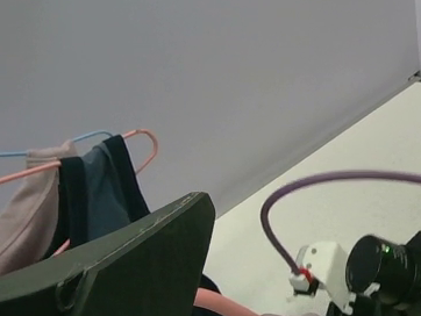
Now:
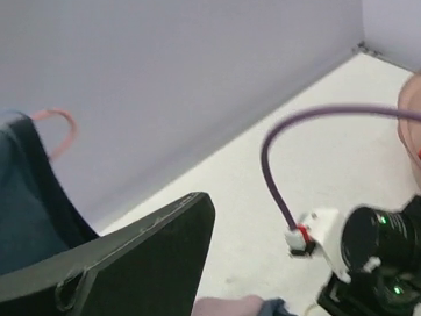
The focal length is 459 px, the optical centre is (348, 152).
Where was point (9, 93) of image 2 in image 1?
[99, 121]
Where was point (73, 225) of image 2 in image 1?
hidden
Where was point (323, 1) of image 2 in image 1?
[379, 34]
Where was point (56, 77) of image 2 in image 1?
[138, 107]
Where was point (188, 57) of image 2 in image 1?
[254, 88]
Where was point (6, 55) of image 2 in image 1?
[98, 87]
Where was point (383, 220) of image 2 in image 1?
moved
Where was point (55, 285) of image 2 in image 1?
on the gripper
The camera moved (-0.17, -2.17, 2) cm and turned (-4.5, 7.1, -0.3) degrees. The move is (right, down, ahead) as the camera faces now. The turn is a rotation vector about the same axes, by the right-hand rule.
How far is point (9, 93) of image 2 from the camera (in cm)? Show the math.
Match in image 1: (99, 121)
Lens distortion: too large to triangulate
Estimated depth ≈ 62.3 cm
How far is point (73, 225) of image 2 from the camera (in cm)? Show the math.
Match in image 1: hidden, so can't triangulate
Estimated depth ≈ 44.0 cm
